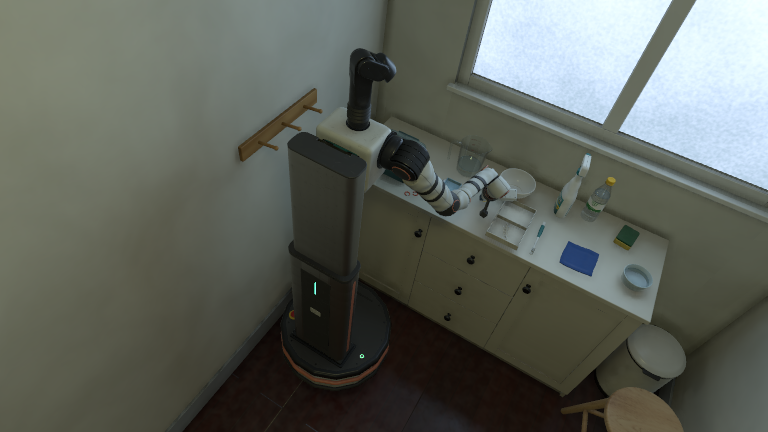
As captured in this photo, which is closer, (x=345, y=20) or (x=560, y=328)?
(x=345, y=20)

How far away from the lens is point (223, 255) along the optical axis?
5.582 ft

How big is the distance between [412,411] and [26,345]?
1.546 m

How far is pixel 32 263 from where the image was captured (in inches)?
40.71

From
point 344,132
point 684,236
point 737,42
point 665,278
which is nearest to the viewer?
point 344,132

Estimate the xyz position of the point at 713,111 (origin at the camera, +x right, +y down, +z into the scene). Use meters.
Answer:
(1.109, -0.352, 1.616)

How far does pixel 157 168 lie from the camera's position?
1230 millimetres

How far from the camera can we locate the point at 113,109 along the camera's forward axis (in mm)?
1038

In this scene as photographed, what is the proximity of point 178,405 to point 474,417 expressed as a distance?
1.273 m

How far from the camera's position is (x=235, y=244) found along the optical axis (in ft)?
5.707

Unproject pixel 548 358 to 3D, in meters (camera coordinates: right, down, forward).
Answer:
(0.732, 0.634, 2.136)

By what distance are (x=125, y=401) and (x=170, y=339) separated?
0.756 feet

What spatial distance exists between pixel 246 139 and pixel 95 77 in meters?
0.564

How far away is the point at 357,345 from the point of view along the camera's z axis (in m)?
2.101

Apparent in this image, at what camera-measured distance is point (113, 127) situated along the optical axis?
1.058 meters

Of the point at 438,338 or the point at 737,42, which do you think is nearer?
the point at 737,42

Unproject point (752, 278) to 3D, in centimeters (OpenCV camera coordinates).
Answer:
(143.2, 24.3, 186.6)

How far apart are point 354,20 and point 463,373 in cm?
165.6

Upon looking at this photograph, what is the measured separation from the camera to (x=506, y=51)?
6.093 ft

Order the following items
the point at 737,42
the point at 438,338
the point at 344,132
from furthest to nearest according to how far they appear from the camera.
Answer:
the point at 438,338
the point at 737,42
the point at 344,132

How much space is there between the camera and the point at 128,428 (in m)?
1.668

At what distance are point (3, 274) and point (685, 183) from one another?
2.031m

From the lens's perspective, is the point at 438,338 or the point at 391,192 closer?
the point at 391,192
